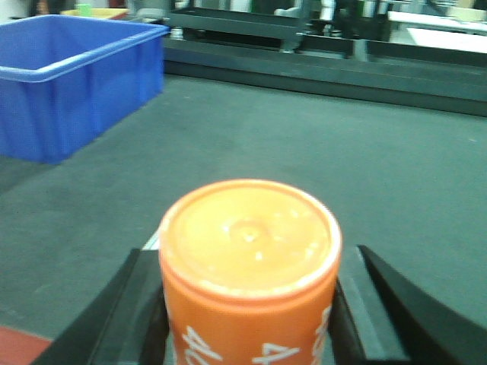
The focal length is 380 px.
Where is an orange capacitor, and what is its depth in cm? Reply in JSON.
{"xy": [249, 239], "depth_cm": 9.1}
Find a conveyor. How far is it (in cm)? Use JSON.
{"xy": [358, 166], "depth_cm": 74.2}
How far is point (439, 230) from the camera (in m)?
0.578
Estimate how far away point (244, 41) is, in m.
1.899
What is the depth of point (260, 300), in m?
0.076
